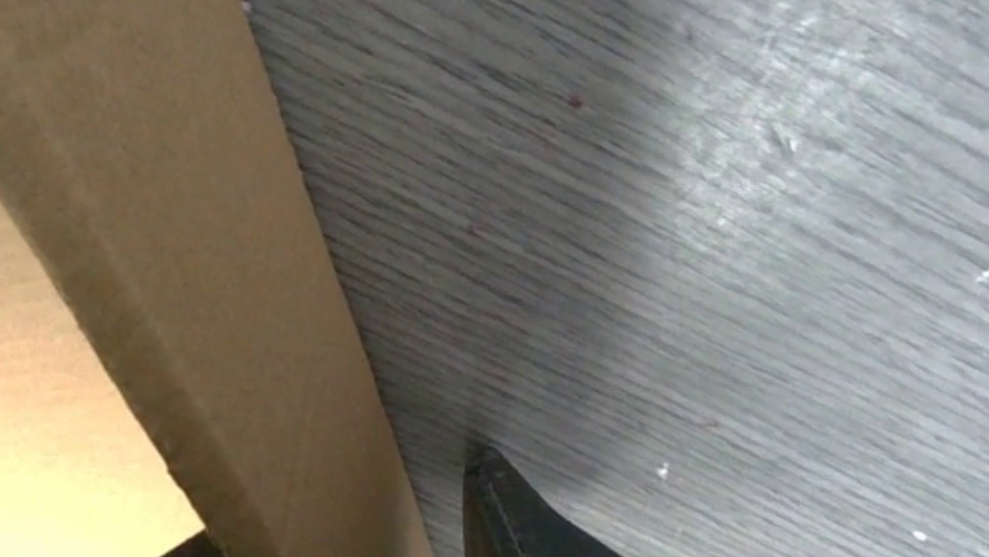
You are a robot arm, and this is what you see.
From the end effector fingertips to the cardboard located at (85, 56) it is ten centimetres.
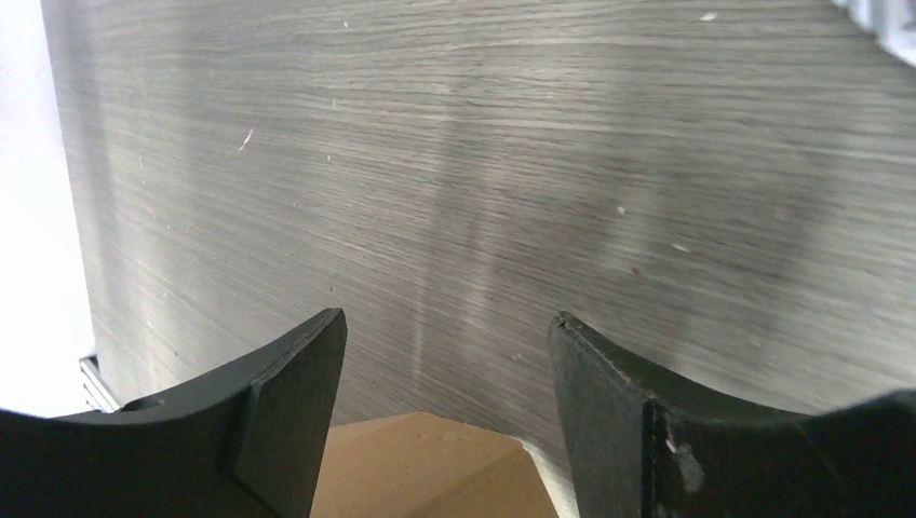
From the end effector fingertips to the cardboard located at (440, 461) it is seven centimetres.
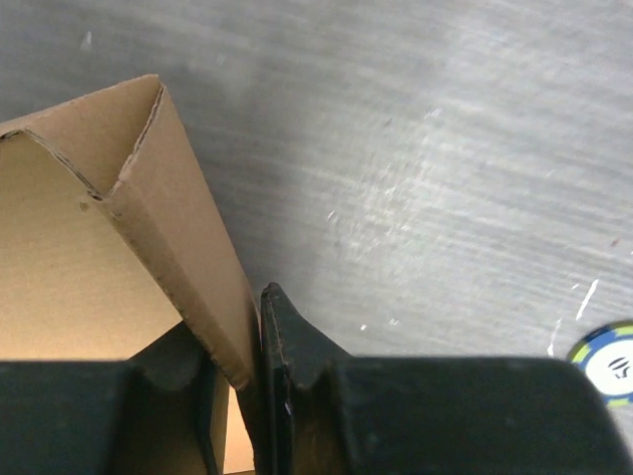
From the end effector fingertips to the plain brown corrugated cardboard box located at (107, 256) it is five centimetres.
